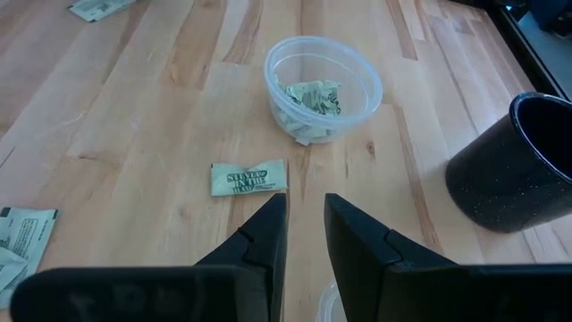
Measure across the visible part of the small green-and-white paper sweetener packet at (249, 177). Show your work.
Real span ≈ 6.2 cm
Edge pixels: (211, 180), (286, 175)
Apparent span = √((286 - 211)² + (180 - 175)²) = 75 px
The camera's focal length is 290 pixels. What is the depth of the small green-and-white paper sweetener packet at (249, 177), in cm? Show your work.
Depth = focal length × real span / apparent span = 290 × 6.2 / 75 = 24.0 cm
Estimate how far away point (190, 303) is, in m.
0.036
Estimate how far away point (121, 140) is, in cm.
23.7
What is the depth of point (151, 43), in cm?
30.5
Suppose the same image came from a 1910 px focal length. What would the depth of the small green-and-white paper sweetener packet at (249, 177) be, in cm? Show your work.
Depth = focal length × real span / apparent span = 1910 × 6.2 / 75 = 157.9 cm
